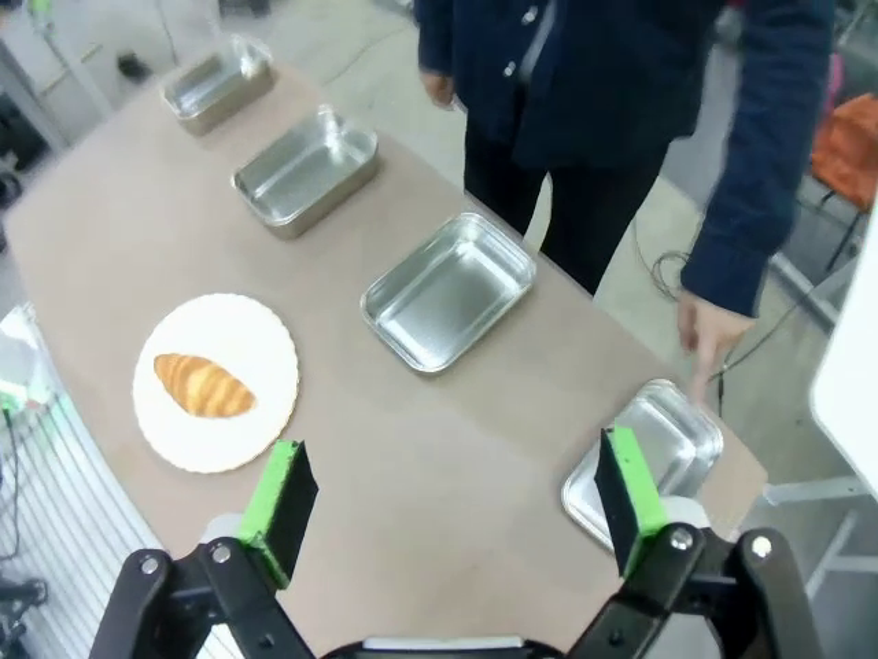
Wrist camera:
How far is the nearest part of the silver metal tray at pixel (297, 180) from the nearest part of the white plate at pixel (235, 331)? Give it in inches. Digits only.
3.4
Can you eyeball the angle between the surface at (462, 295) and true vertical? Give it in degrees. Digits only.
88
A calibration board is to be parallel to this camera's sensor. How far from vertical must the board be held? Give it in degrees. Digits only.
70
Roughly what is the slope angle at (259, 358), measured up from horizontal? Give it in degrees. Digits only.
7
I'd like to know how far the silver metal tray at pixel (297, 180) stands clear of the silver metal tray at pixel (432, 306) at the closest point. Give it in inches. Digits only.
4.9
